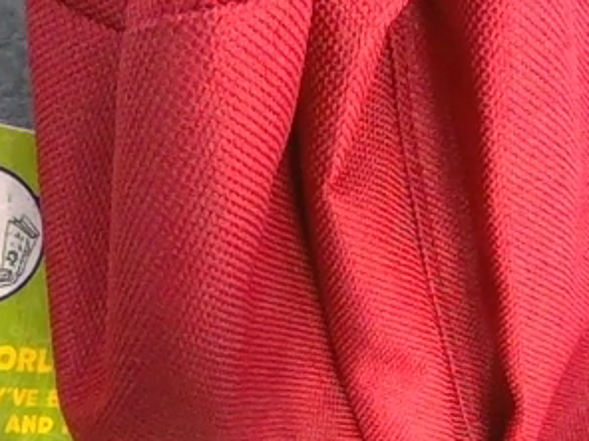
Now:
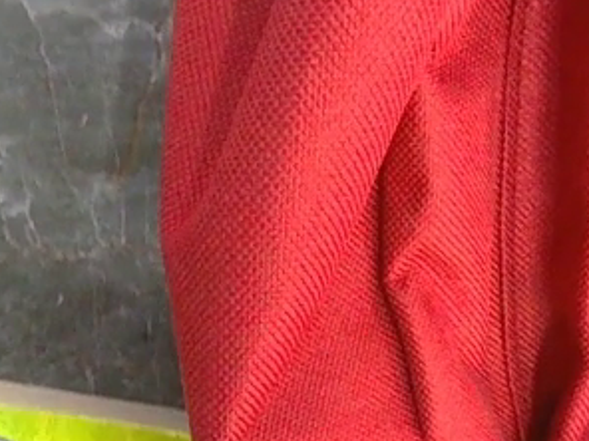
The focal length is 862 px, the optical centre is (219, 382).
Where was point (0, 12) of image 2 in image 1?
out of view
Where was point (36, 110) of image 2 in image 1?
out of view
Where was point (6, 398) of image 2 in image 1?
[4, 124]
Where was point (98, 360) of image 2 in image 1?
hidden
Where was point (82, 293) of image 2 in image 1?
hidden
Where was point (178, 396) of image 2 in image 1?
hidden
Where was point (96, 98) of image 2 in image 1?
out of view
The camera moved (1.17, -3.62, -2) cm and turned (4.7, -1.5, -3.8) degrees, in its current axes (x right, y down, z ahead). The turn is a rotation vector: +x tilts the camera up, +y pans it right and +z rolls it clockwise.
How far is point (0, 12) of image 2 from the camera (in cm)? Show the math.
Same point in image 1: out of view, so can't triangulate
Depth by eye ≈ 17.2 cm
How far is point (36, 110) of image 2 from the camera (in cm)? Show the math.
Same point in image 1: out of view, so can't triangulate
Depth by eye ≈ 18.0 cm
